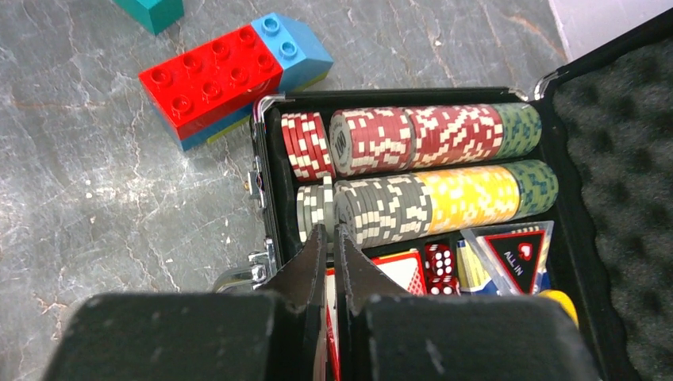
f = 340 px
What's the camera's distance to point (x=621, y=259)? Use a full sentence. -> The camera is separated from point (x=621, y=259) by 226mm.
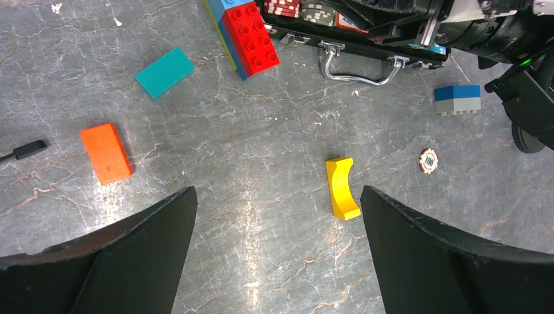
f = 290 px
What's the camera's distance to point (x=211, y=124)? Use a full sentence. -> The camera is separated from point (x=211, y=124) by 314mm.
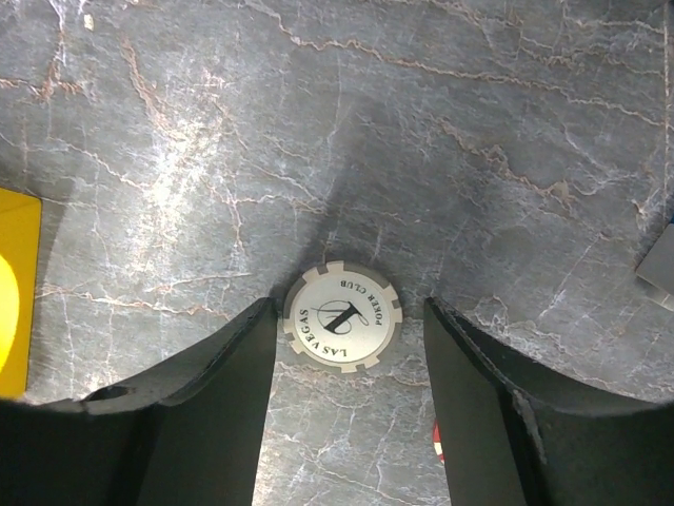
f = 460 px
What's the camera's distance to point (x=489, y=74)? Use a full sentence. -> The camera is separated from point (x=489, y=74) by 129mm.
